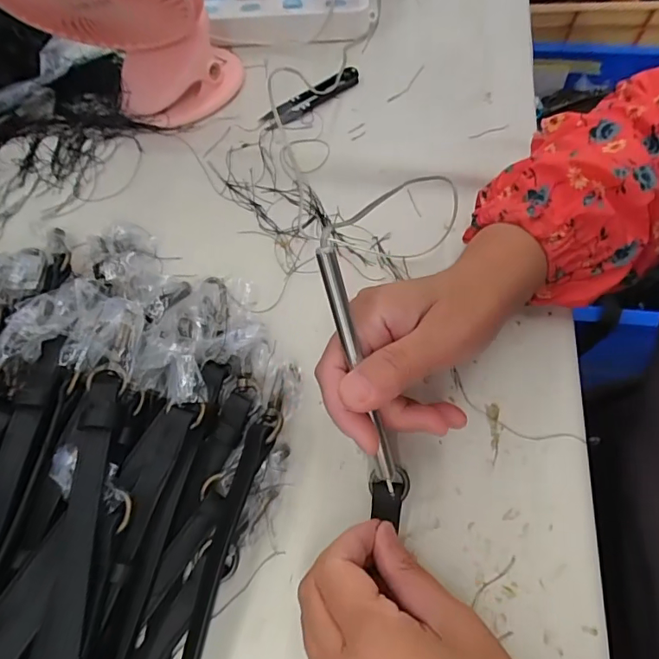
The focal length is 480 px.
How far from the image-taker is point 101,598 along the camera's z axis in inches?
9.28

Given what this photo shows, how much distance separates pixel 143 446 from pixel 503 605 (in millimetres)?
214

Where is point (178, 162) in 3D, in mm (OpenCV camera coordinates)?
(-123, -136, 390)

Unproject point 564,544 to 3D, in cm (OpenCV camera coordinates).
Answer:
(12.8, 11.7, 26.1)

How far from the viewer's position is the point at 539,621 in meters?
0.25

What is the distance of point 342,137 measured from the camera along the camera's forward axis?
396mm

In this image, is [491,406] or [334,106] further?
[334,106]

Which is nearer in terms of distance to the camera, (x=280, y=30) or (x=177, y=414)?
(x=177, y=414)

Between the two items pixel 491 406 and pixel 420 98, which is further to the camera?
pixel 420 98

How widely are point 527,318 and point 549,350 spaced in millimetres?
26

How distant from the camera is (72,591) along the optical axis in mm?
235

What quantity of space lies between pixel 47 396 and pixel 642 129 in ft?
1.32

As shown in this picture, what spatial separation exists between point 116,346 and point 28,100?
0.27m

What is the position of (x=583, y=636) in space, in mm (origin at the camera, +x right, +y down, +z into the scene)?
(128, 155, 242)

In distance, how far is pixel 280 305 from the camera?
34.2cm

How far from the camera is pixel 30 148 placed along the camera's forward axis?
39.8cm

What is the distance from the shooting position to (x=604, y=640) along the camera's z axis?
0.24 m

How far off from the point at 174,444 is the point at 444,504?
0.16m

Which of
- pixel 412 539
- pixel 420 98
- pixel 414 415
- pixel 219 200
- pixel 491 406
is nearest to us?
pixel 414 415

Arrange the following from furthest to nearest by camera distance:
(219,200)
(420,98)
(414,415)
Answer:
(420,98) → (219,200) → (414,415)

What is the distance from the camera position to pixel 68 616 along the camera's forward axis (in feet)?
0.76

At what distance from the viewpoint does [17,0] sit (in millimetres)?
327

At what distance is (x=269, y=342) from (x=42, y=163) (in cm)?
25.5
